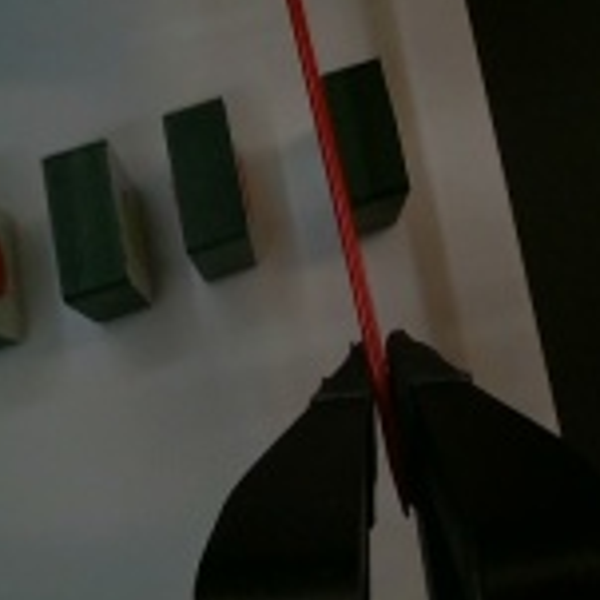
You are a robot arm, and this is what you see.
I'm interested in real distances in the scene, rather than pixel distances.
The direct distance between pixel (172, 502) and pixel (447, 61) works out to 144mm.
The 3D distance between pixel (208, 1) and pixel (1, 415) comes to 122mm.
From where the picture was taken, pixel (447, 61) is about 211mm away.
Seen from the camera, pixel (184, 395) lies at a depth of 203mm.
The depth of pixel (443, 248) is 204mm.
